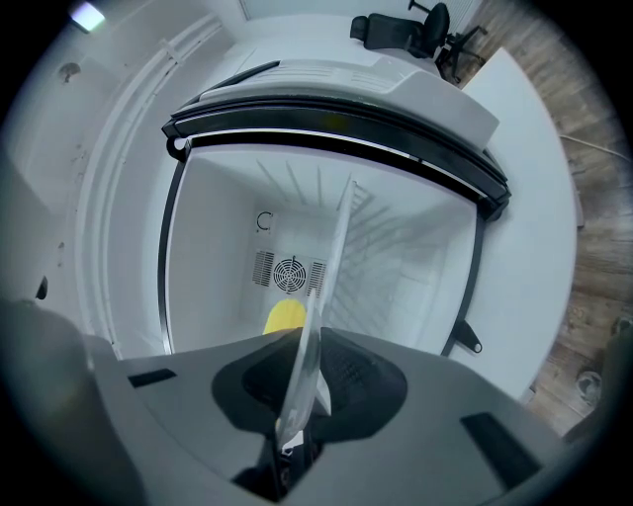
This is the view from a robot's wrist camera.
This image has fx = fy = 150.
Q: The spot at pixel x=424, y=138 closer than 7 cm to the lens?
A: No
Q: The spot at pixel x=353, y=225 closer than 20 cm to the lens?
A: No
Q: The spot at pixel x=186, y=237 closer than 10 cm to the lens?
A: No
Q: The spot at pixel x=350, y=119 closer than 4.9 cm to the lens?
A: No
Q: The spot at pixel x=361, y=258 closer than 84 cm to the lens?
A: Yes
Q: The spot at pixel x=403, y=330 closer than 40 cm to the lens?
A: Yes
